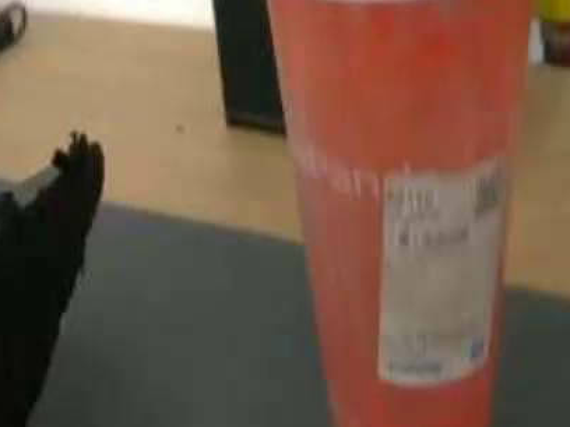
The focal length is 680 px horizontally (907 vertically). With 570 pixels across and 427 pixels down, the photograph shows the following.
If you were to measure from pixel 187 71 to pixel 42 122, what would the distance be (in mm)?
127

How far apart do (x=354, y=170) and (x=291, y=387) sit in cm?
15.8

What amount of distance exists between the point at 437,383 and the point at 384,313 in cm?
2.8

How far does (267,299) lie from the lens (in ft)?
1.214

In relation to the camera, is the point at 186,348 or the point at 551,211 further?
the point at 551,211

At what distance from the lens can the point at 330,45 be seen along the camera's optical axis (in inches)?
6.58

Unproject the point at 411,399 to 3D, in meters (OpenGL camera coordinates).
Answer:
(0.040, -0.044, -0.215)

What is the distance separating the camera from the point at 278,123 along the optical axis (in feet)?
1.645

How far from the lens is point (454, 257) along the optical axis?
19.0 centimetres

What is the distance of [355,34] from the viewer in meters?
0.162

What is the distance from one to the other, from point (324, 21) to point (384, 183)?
0.037m

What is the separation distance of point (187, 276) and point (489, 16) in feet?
0.869

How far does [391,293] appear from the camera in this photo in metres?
0.195

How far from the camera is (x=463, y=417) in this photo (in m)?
0.224

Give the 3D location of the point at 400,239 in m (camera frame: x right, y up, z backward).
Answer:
(0.032, -0.005, -0.186)

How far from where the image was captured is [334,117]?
0.581 ft

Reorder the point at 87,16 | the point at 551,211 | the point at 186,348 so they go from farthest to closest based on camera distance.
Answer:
1. the point at 87,16
2. the point at 551,211
3. the point at 186,348

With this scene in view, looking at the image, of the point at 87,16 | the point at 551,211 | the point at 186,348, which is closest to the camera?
the point at 186,348

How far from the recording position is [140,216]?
1.461ft

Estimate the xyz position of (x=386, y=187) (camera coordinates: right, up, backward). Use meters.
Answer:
(0.027, 0.005, -0.180)

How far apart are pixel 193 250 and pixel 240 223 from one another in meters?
0.034
